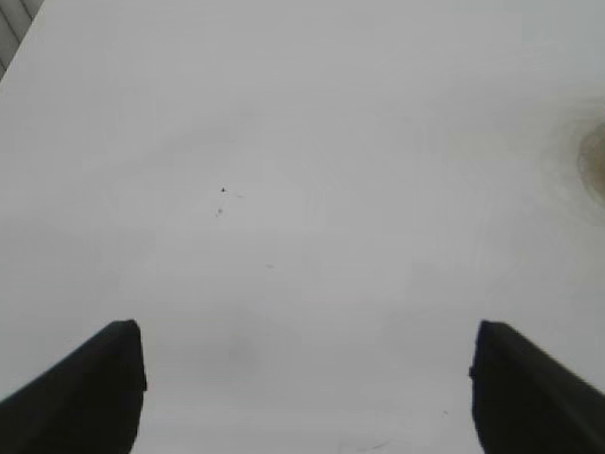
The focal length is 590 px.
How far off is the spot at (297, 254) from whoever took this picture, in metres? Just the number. 0.389
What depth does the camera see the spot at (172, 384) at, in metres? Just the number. 0.335
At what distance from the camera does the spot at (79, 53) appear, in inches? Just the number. 20.0
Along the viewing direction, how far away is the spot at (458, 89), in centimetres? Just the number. 48.9
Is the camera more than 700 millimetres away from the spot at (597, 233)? No
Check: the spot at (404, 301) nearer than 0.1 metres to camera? No
